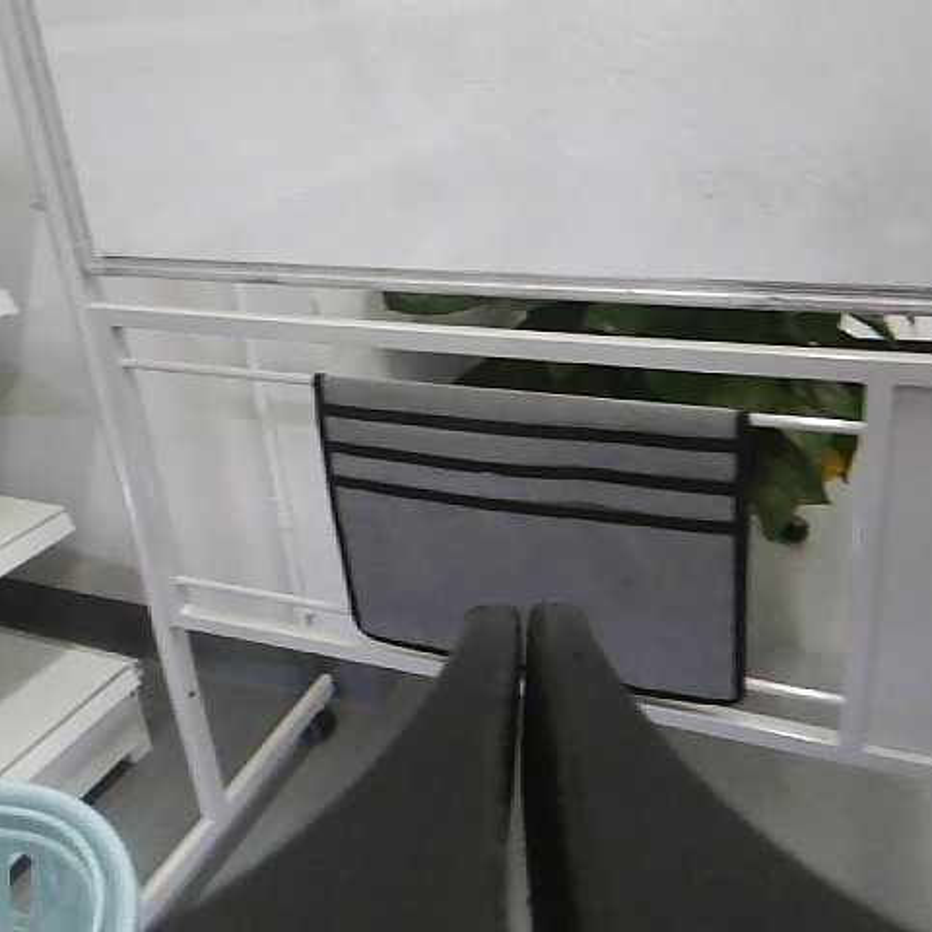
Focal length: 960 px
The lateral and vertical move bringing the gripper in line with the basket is 18 cm to the left and 19 cm down.
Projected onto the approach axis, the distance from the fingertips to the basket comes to 17 cm.
